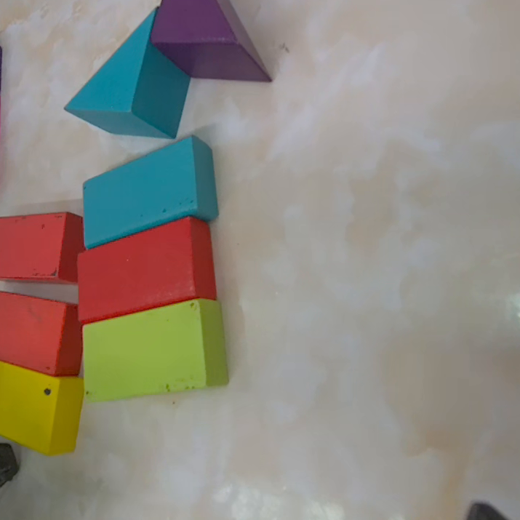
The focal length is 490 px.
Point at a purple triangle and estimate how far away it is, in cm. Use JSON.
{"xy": [200, 34], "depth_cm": 17.9}
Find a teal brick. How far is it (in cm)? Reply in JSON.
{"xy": [161, 189], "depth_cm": 19.6}
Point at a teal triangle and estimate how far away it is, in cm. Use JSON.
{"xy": [108, 94], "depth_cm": 19.8}
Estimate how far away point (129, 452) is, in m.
0.202
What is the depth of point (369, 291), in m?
0.162
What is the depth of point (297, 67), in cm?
18.9
